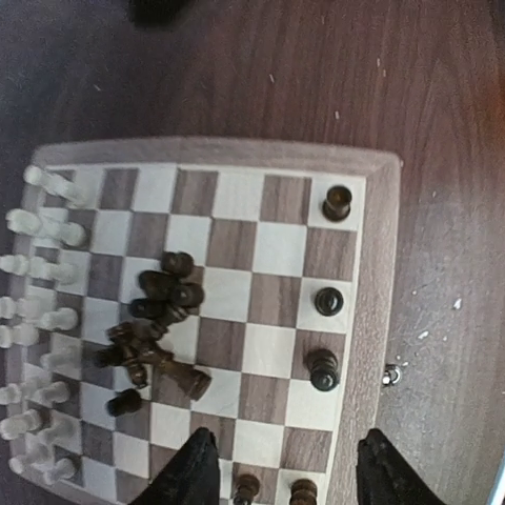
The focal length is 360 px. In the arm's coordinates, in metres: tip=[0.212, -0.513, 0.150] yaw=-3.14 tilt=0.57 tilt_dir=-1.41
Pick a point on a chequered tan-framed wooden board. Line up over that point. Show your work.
Chequered tan-framed wooden board: at (236, 204)
Spot straight below the gripper: (307, 377)
Error right in the picture ≈ -0.043 m
Error up in the picture ≈ 0.105 m
Picture right, in the arm's axes = (cos(yaw), sin(yaw)) = (cos(-3.14), sin(-3.14)) = (-1.000, -0.002)
Picture up, in the arm's axes = (-sin(yaw), cos(yaw)) = (0.002, -1.000)
Move = error right × picture right + error up × picture up = -0.043 × (-1.000, -0.002) + 0.105 × (0.002, -1.000) = (0.043, -0.105) m
Goal = tip + move = (0.212, -0.513) + (0.043, -0.105) = (0.255, -0.618) m
Length of the move = √(0.043² + (-0.105)²) = 0.113 m
Lined up already (within 0.02 m)? 0.113 ≥ 0.02, so no
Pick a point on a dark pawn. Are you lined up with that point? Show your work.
Dark pawn: at (125, 402)
Spot straight below the gripper: (307, 377)
Error right in the picture ≈ -0.110 m
Error up in the picture ≈ -0.020 m
Picture right, in the arm's axes = (cos(yaw), sin(yaw)) = (cos(-3.14), sin(-3.14)) = (-1.000, -0.002)
Picture up, in the arm's axes = (-sin(yaw), cos(yaw)) = (0.002, -1.000)
Move = error right × picture right + error up × picture up = -0.110 × (-1.000, -0.002) + (-0.020) × (0.002, -1.000) = (0.110, 0.020) m
Goal = tip + move = (0.212, -0.513) + (0.110, 0.020) = (0.322, -0.493) m
Length of the move = √(0.110² + 0.020²) = 0.112 m
Lined up (within 0.02 m)? 0.112 ≥ 0.02, so no
